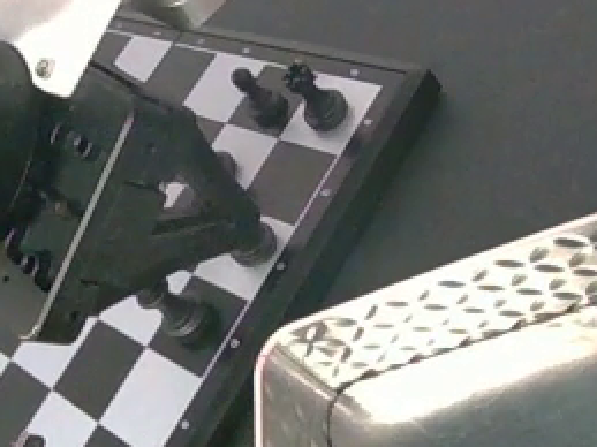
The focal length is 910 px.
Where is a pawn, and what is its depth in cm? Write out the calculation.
Pixel: (323, 109)
Edges: (288, 72), (338, 122)
Span in the image = √((338 - 288)² + (122 - 72)²) = 71 px
Actual span ≈ 2.7 cm
Depth = focal length × actual span / span in the image = 910 × 2.7 / 71 = 34.6 cm
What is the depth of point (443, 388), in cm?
27.8
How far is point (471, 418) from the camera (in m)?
0.269
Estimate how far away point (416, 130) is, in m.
0.342
